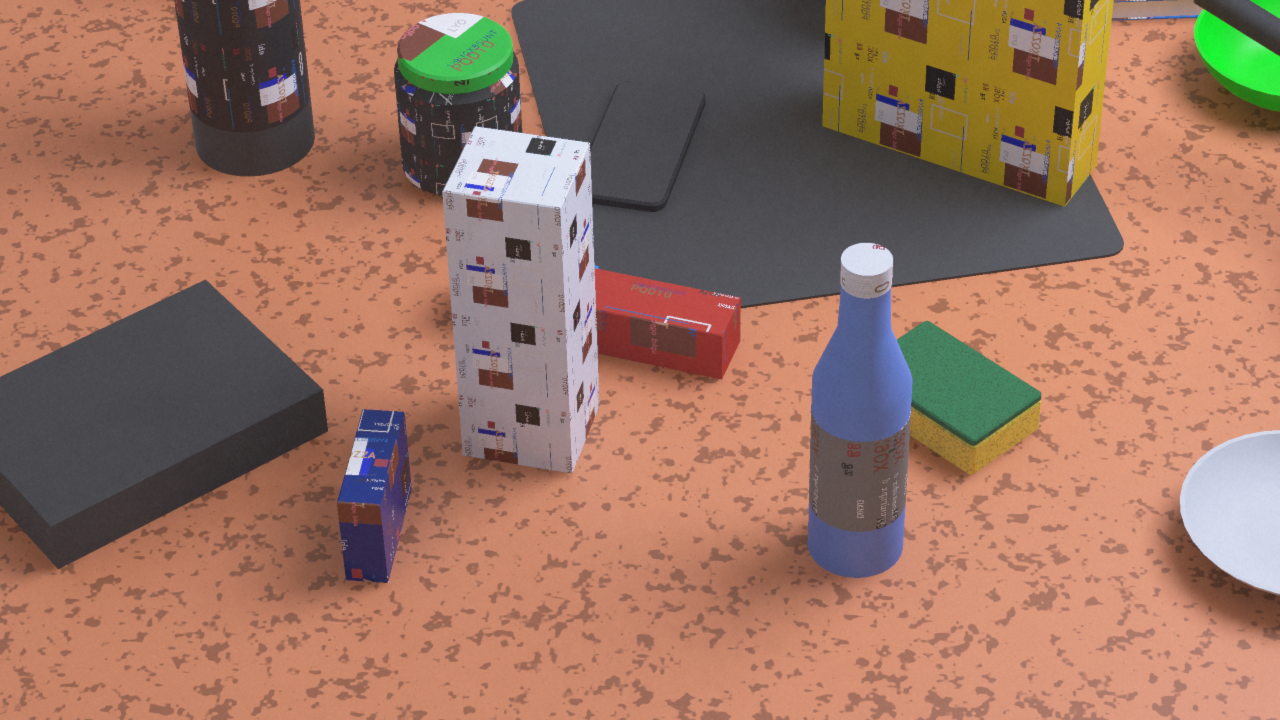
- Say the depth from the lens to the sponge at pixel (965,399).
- 1.94 metres.
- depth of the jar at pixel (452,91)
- 2.09 metres.
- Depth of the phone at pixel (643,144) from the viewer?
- 2.19 metres.
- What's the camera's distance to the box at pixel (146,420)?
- 1.93 metres.
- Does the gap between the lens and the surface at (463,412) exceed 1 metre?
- Yes.
